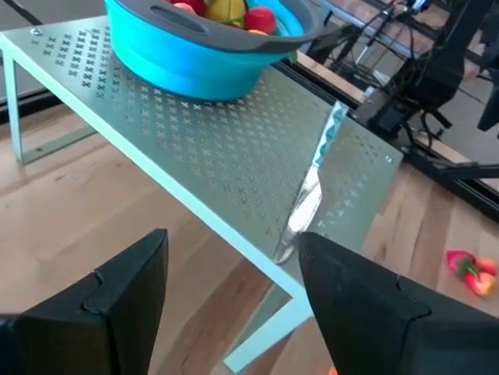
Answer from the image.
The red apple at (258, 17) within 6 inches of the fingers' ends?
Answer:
No.
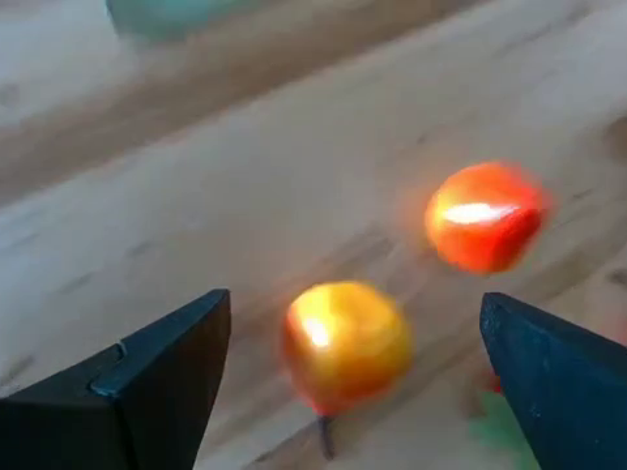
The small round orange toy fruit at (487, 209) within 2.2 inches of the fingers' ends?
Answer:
Yes.
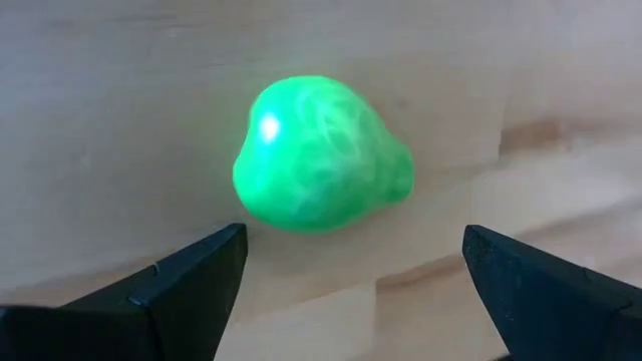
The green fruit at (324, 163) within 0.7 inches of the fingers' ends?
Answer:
No.
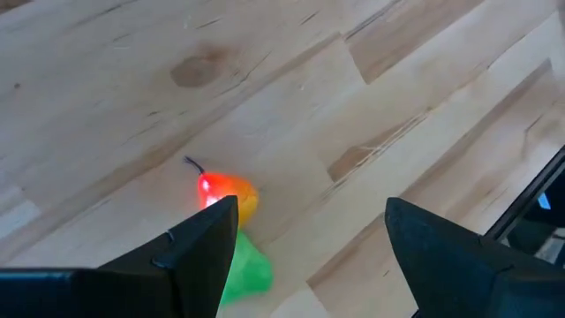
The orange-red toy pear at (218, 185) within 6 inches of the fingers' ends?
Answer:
Yes.
